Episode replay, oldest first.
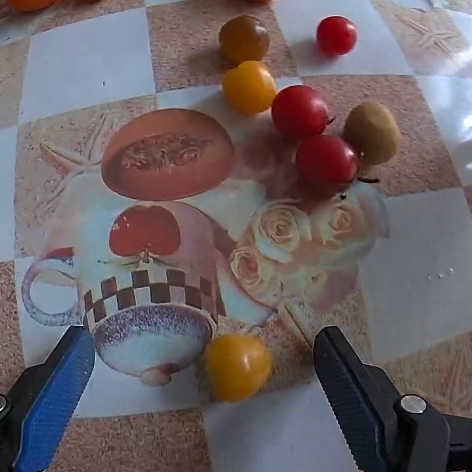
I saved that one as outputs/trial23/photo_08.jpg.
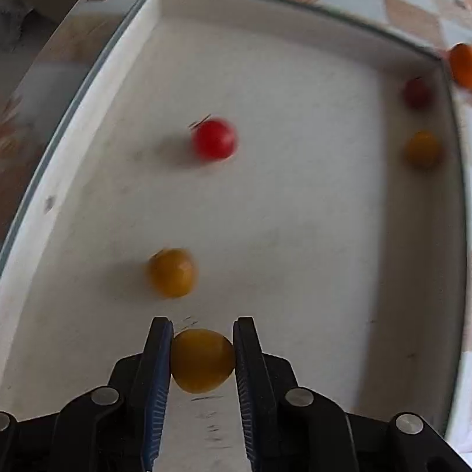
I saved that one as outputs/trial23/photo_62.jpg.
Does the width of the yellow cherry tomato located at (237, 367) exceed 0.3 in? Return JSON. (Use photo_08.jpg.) {"answer": true}
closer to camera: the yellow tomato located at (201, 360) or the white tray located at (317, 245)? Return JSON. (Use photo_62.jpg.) {"answer": "yellow tomato"}
